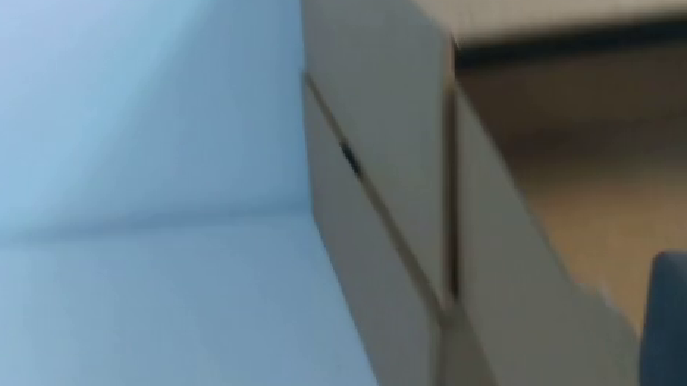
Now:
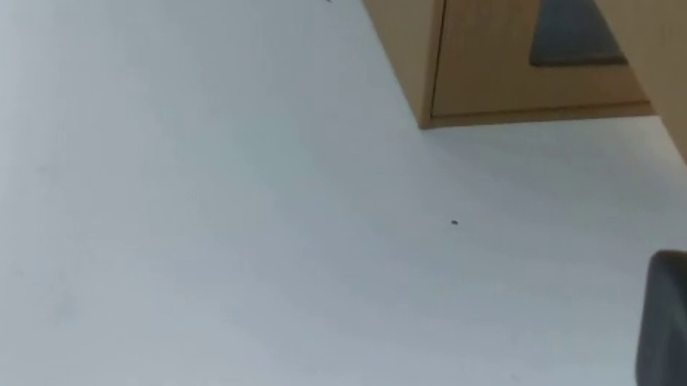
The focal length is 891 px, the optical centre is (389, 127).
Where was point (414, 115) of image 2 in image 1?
out of view
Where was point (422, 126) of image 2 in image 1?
out of view
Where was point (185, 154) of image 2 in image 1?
out of view
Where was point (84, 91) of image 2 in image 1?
out of view
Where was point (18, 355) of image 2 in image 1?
out of view
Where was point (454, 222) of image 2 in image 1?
out of view
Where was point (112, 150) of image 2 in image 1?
out of view
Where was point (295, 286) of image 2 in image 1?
out of view
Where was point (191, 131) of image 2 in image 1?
out of view
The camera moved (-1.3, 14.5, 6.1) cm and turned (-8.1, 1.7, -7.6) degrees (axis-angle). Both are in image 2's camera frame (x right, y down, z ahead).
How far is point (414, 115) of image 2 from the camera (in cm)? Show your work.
Same point in image 1: out of view, so can't triangulate
Estimated depth ≈ 43.6 cm
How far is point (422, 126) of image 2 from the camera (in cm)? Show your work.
Same point in image 1: out of view, so can't triangulate
Estimated depth ≈ 42.8 cm
